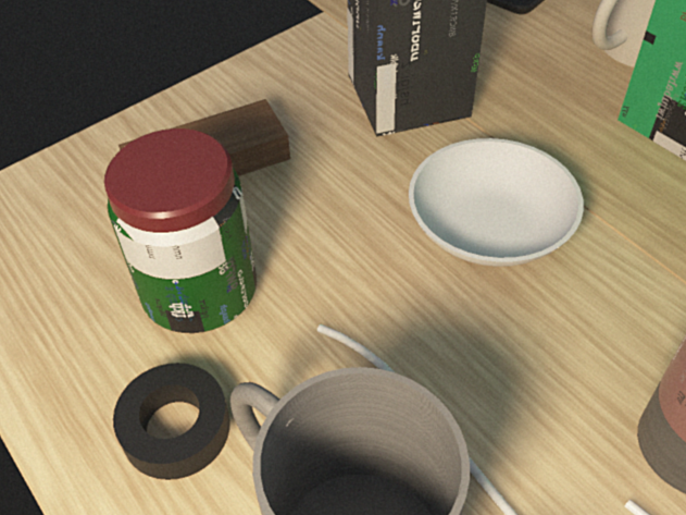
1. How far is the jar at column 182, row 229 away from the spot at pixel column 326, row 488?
0.150 meters
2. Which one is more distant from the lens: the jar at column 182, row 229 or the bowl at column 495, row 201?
the bowl
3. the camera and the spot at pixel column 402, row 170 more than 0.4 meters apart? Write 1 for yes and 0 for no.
1
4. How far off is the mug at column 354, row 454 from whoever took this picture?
0.386 meters
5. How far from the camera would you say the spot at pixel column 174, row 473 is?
0.402 meters
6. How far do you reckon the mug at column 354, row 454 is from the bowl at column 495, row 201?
0.214 meters
